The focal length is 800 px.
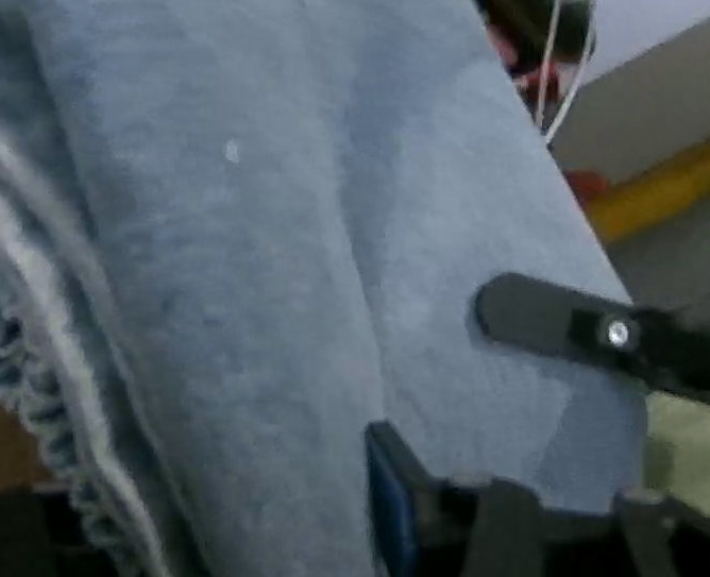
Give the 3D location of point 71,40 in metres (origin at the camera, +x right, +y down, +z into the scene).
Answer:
(-0.041, -0.036, 0.105)

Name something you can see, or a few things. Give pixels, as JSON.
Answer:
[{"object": "light blue denim garment", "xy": [213, 109]}]

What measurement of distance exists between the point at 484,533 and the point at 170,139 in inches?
2.69

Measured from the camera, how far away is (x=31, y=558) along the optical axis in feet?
0.258

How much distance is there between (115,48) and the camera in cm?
10.6

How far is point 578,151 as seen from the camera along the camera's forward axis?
2030 millimetres

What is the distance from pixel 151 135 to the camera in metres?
0.107

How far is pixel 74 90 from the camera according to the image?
0.104 metres

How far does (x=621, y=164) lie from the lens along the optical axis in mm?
2004

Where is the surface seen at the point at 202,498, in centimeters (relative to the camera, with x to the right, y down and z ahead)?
(-2.1, 3.0, 10.6)

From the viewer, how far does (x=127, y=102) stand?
106 millimetres

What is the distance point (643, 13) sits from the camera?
6.085 feet
